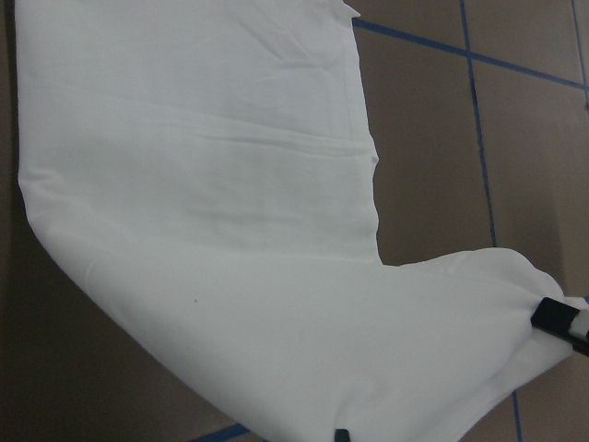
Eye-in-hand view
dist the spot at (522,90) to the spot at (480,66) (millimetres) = 117
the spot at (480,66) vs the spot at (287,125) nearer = spot at (287,125)
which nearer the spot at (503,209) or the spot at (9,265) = spot at (9,265)
